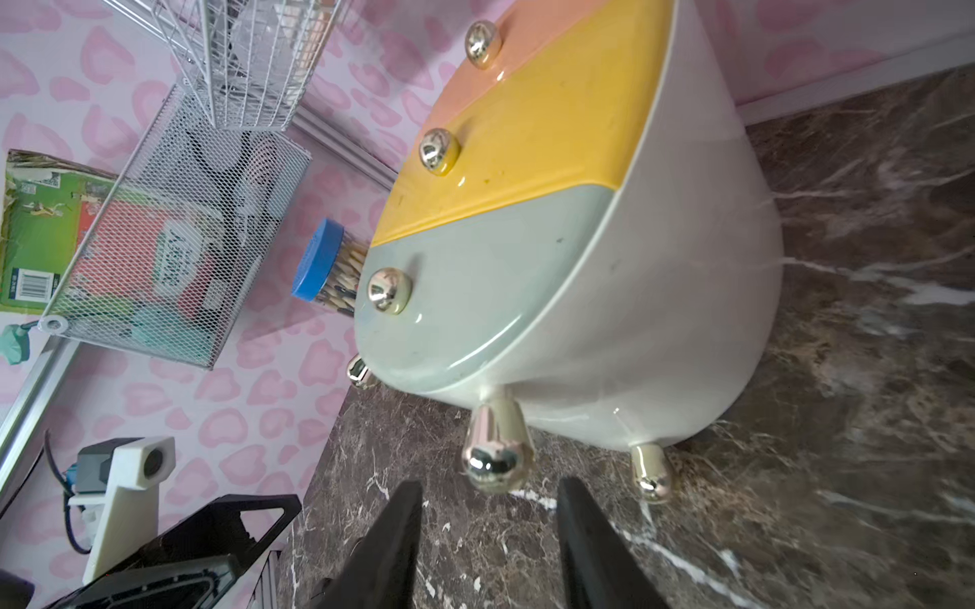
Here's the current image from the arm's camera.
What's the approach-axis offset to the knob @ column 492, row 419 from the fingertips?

1.7 cm.

